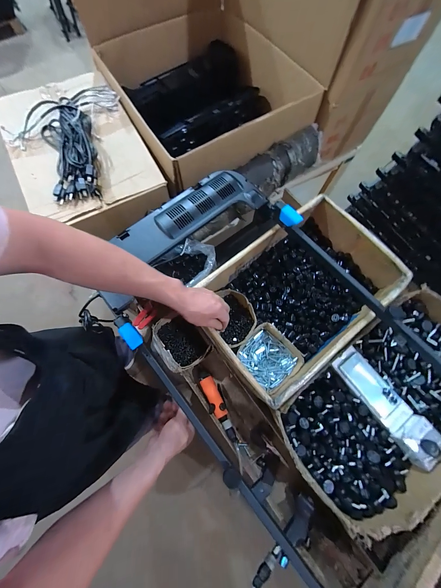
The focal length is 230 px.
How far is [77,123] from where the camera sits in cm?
66.9

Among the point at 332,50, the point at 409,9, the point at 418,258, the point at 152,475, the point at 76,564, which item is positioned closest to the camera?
the point at 76,564

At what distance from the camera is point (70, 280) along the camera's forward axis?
0.382 meters

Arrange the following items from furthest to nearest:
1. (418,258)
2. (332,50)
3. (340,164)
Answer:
(418,258) > (340,164) > (332,50)

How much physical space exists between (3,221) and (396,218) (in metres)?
1.771

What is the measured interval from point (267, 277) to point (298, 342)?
225 millimetres

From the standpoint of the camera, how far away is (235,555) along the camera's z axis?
1187mm

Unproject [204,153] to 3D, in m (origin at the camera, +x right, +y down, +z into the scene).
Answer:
(-0.046, -0.393, 0.634)

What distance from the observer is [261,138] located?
0.702 metres

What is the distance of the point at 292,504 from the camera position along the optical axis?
63.1cm

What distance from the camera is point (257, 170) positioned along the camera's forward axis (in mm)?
701

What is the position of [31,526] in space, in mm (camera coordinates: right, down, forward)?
(-274, 336, 328)

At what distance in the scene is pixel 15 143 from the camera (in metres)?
0.652

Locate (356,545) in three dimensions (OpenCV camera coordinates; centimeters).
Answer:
(36.2, 66.9, 60.2)

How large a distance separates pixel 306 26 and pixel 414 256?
1.244 meters

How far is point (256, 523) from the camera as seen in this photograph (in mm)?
1181

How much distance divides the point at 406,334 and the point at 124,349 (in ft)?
3.883

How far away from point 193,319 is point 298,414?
39.0cm

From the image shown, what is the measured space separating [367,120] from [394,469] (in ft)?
3.700

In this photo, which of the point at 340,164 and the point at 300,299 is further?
the point at 340,164

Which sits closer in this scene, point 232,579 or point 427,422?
point 427,422

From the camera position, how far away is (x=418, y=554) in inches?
18.41
